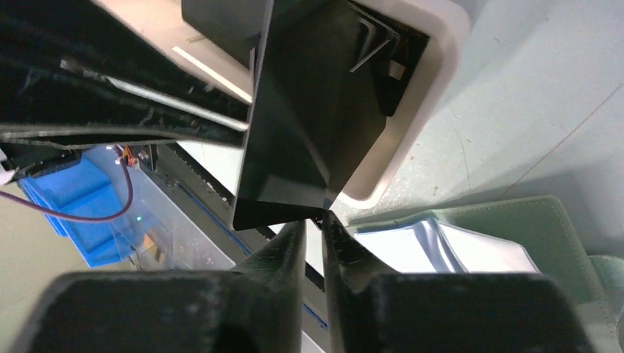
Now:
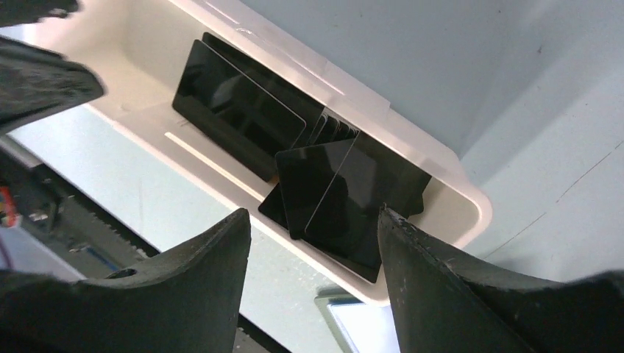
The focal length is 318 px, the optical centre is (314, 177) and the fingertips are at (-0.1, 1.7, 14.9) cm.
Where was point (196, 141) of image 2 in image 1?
[203, 54]
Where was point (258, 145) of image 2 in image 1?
[252, 43]
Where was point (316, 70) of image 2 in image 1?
out of view
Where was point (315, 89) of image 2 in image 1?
out of view
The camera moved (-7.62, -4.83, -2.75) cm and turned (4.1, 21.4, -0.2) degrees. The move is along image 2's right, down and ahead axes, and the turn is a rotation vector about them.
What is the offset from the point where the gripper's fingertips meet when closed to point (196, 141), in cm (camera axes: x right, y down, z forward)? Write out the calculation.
Match in image 1: (203, 54)
Lens distortion: small
Without the rotation = (203, 54) rotated by (-4.1, -21.4, 0.2) degrees = (48, 53)
Shift in x = 48 - 196 = -148 px
Pixels from centre = 48 - 314 = -266 px
Depth = (focal length × move right - pixels from centre × move ahead) / shift = (318 × (-7.62) - (-266) × (-2.75)) / (-148) = (-2423.16 - 731.5) / (-148) = -3154.66 / (-148) = 21.3 cm
Right of the camera = (x - centre x) × depth / focal length = (196 - 314) × 21.3 / 318 = -7.9 cm
Down from the camera = (y - centre y) × depth / focal length = (141 - 177) × 21.3 / 318 = -2.4 cm
Offset = (right, down, depth) - fingertips = (-7.9, -2.4, 21.3) - (-0.1, 1.7, 14.9) = (-7.8, -4.1, 6.4) cm
Between the fingers? no
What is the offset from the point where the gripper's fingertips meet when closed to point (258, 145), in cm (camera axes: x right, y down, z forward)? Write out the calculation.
Match in image 1: (252, 43)
Lens distortion: small
Without the rotation = (252, 43) rotated by (-4.1, -21.4, 0.2) degrees = (117, 50)
Shift in x = 117 - 258 = -141 px
Pixels from centre = 117 - 314 = -197 px
Depth = (focal length × move right - pixels from centre × move ahead) / shift = (318 × (-7.62) - (-197) × (-2.75)) / (-141) = (-2423.16 - 541.75) / (-141) = -2964.91 / (-141) = 21.0 cm
Right of the camera = (x - centre x) × depth / focal length = (258 - 314) × 21.0 / 318 = -3.7 cm
Down from the camera = (y - centre y) × depth / focal length = (145 - 177) × 21.0 / 318 = -2.1 cm
Offset = (right, down, depth) - fingertips = (-3.7, -2.1, 21.0) - (-0.1, 1.7, 14.9) = (-3.6, -3.8, 6.1) cm
Between the fingers? no
